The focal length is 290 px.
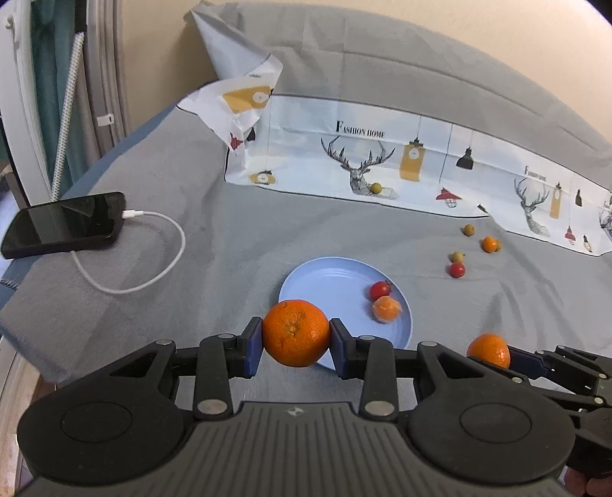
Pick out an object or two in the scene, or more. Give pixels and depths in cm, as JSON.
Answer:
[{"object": "round orange", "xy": [295, 332], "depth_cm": 12.7}]

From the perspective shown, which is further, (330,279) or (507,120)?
(507,120)

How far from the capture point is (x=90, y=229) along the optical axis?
0.223 metres

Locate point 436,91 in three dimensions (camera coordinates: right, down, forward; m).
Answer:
(0.347, -0.414, 0.569)

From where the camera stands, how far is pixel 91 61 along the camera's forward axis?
1.445 ft

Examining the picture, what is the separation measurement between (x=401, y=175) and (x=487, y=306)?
1.352 ft

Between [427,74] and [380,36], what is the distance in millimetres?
150

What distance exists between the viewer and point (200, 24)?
0.484 m

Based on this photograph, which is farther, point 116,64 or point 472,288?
point 116,64

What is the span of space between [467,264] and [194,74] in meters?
0.911

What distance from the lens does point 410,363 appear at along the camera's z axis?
0.295 feet

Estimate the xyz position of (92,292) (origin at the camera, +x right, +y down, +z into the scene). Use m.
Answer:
(-0.181, 0.032, 0.201)

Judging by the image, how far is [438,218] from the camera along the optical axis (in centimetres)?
61.3

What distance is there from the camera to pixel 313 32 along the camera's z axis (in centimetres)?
51.2

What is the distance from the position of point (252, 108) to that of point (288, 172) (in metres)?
0.177

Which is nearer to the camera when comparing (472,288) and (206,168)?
(206,168)

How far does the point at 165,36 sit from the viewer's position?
61.5 cm

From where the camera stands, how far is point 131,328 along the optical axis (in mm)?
228
